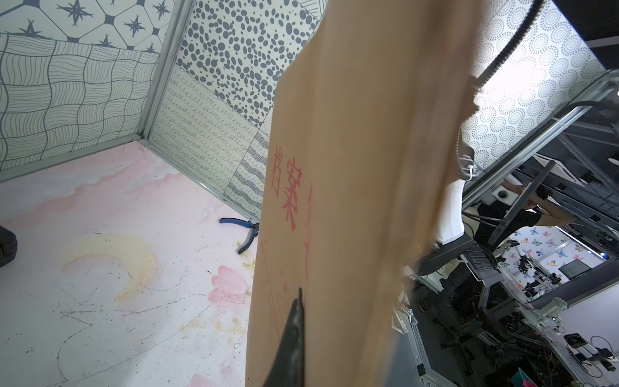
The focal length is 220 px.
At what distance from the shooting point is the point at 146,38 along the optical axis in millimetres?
586

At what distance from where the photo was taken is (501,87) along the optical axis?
59.2 cm

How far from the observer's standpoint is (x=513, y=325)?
242.7 cm

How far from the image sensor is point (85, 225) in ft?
1.536

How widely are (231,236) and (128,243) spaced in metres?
0.257

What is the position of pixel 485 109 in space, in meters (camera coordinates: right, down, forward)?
(0.514, -0.211, 0.619)

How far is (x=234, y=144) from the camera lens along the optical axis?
0.770 m

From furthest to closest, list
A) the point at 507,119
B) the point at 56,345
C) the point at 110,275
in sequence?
the point at 507,119 → the point at 110,275 → the point at 56,345

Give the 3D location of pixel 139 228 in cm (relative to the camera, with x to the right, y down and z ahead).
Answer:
(-40.6, 9.2, 53.2)

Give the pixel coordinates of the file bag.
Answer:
(351, 167)

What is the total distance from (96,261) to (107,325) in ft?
0.415

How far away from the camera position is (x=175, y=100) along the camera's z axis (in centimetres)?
74.1

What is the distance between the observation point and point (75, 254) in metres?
0.423

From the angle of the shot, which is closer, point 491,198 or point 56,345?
point 56,345

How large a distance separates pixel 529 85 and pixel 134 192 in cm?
110.1

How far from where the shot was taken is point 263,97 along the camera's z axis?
690mm

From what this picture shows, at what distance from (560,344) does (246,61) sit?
3560mm

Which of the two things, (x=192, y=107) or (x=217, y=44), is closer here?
(x=217, y=44)
